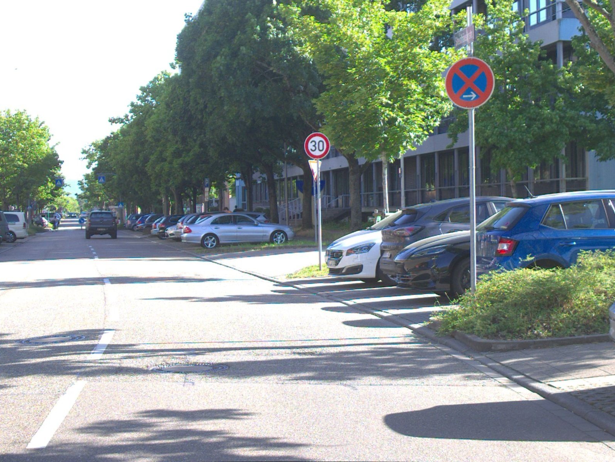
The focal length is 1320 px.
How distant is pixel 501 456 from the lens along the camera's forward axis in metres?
8.15

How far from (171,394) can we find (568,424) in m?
3.26

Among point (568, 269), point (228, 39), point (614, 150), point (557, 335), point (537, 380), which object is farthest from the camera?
point (228, 39)

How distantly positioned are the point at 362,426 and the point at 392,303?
440 inches

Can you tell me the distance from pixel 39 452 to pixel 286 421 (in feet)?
6.48

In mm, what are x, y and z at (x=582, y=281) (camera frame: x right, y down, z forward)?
(2979, 543, 14272)

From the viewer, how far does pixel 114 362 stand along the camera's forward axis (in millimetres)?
12801

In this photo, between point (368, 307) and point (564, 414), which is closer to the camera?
point (564, 414)

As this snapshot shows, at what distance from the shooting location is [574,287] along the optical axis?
14.4 metres

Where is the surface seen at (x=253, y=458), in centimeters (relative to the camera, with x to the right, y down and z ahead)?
(-32, 136, 796)

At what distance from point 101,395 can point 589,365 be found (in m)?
4.44

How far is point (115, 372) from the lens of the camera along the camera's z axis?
12.0 m

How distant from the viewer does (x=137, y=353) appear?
538 inches

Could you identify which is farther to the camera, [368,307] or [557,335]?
[368,307]

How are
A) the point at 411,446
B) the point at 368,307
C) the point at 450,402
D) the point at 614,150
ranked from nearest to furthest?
the point at 411,446 < the point at 450,402 < the point at 368,307 < the point at 614,150

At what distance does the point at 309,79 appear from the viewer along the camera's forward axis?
4868 cm

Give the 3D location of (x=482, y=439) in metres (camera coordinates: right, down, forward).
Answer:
(1.16, 1.37, 8.73)

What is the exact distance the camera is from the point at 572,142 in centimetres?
4592

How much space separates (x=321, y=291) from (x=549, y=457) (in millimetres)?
16587

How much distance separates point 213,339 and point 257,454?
272 inches

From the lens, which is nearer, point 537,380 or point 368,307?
point 537,380

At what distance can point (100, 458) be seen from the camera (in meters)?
8.03

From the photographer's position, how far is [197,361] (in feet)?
42.4
